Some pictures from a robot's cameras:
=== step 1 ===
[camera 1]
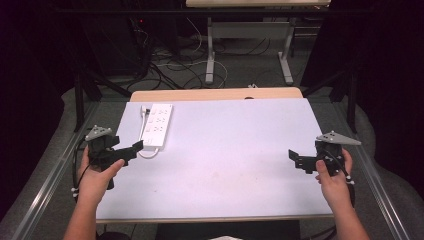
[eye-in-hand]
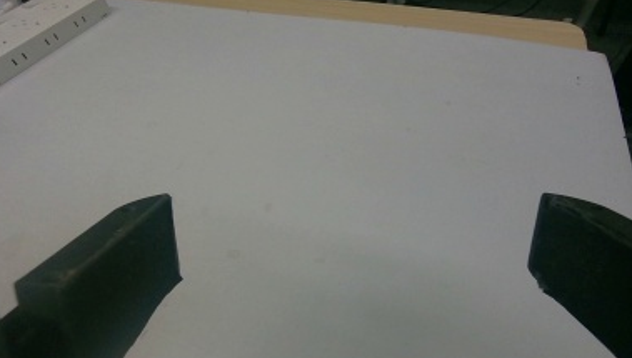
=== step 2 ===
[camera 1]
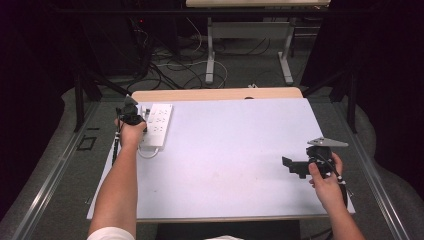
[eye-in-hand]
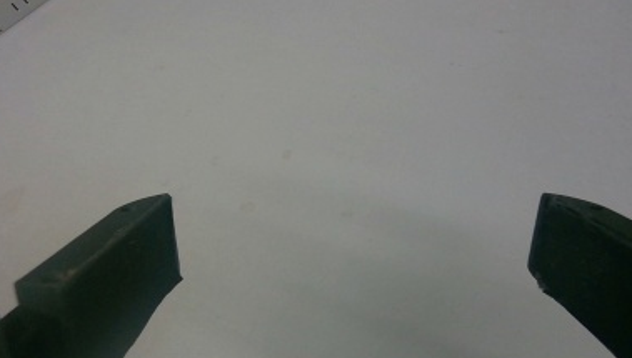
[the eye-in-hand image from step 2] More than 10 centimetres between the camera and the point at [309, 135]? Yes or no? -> yes
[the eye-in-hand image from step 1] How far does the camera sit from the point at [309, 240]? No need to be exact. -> 24 centimetres
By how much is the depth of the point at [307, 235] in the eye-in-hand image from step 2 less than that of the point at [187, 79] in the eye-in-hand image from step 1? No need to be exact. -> 19 centimetres
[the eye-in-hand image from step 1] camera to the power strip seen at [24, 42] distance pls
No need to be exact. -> 40 centimetres
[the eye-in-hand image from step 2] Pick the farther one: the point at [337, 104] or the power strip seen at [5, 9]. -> the power strip seen at [5, 9]
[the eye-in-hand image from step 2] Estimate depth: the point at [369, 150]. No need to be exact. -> 22 centimetres
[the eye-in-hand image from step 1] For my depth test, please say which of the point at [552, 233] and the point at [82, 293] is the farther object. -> the point at [552, 233]
